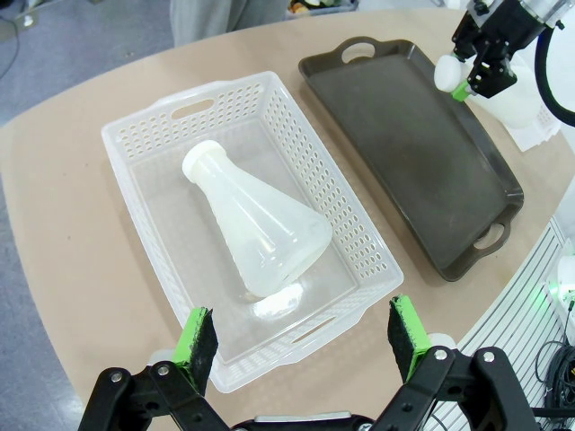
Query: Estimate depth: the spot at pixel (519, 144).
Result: about 564 millimeters
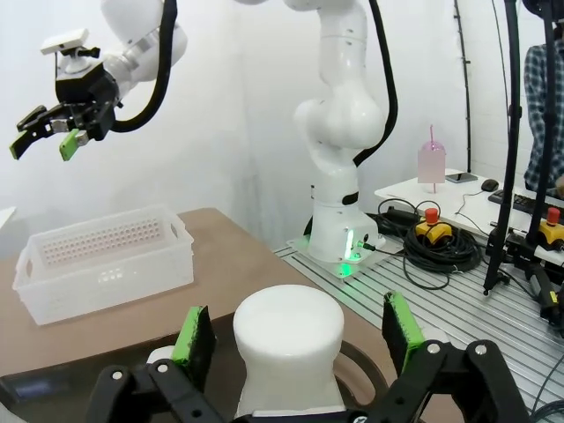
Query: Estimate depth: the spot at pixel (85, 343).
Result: about 338 millimeters
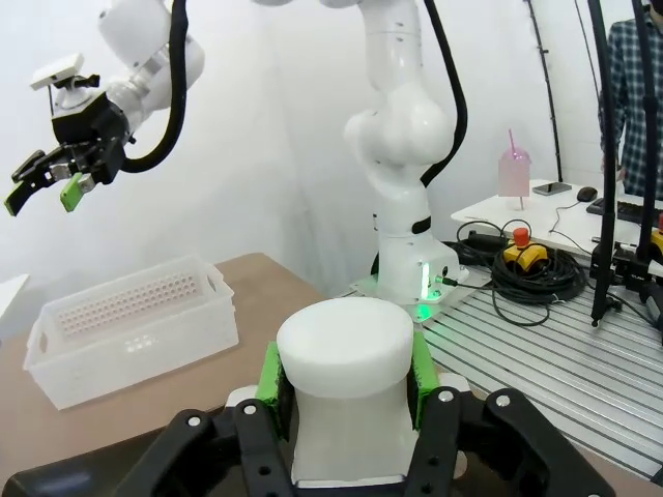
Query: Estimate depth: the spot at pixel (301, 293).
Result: about 577 millimeters
